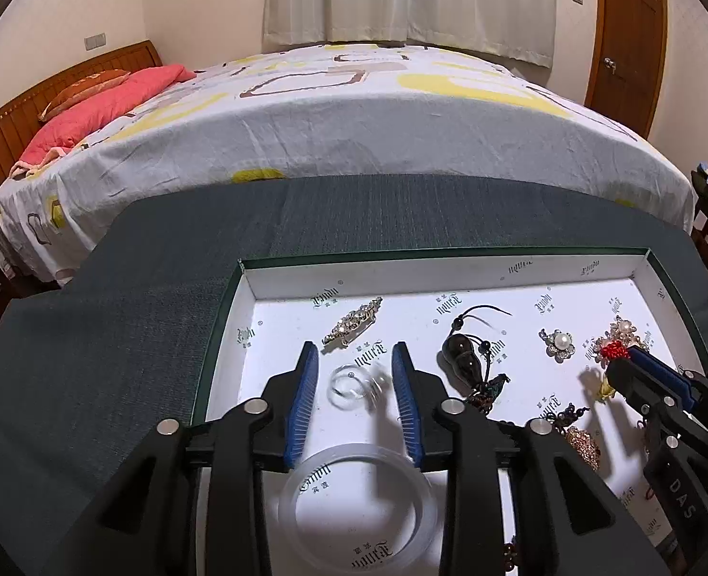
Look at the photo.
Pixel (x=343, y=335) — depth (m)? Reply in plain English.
Pixel (x=343, y=335) is at a depth of 0.168 m.
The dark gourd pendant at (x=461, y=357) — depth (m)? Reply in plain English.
The dark gourd pendant at (x=461, y=357) is at a depth of 0.141 m.
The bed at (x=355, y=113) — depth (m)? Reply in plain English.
The bed at (x=355, y=113) is at a depth of 0.307 m.
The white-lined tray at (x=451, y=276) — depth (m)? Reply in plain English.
The white-lined tray at (x=451, y=276) is at a depth of 0.176 m.
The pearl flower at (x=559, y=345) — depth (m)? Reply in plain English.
The pearl flower at (x=559, y=345) is at a depth of 0.151 m.
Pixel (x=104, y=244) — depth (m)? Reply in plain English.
Pixel (x=104, y=244) is at a depth of 0.273 m.
